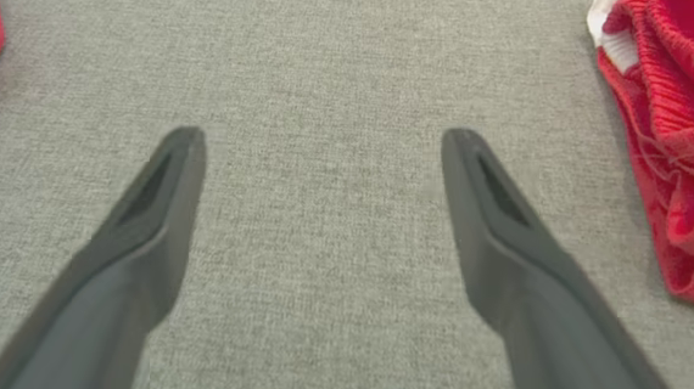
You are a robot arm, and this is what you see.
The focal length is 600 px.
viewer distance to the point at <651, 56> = 19.9 cm
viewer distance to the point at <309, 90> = 21.6 cm
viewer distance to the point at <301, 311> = 16.6 cm
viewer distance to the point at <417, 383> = 15.8 cm
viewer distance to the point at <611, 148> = 20.6 cm
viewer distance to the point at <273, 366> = 15.7 cm
